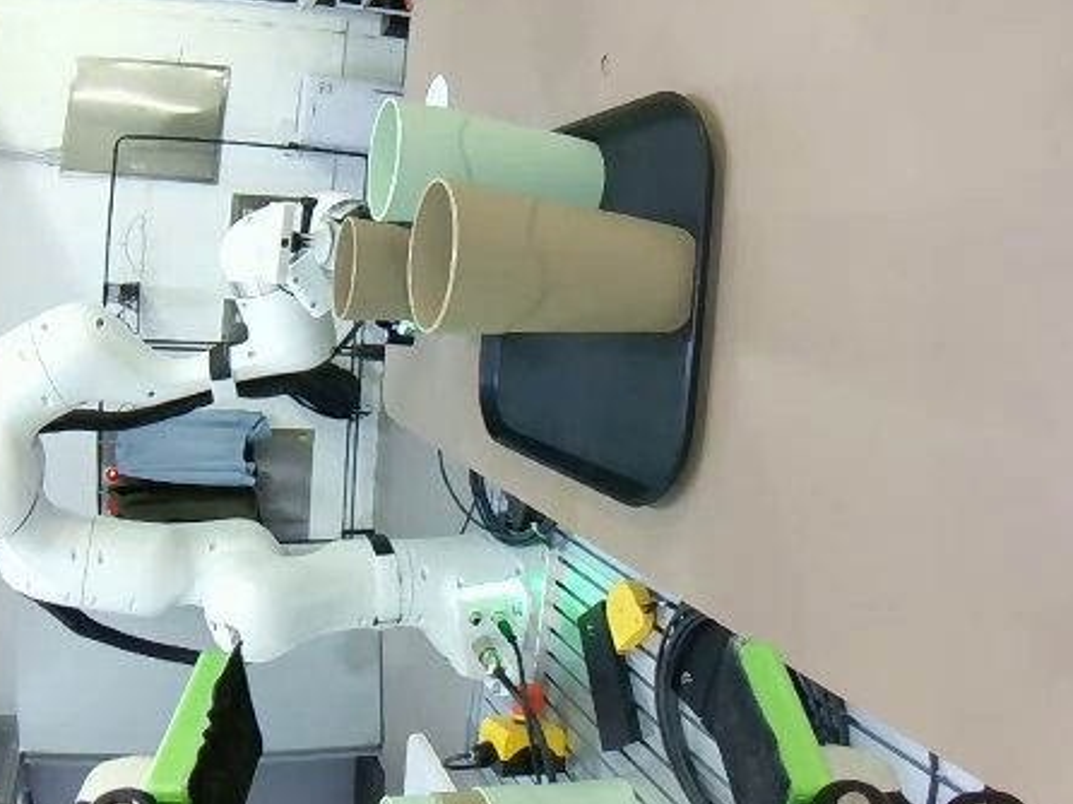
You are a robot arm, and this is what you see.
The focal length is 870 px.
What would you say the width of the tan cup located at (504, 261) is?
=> Somewhere near 7.0 centimeters.
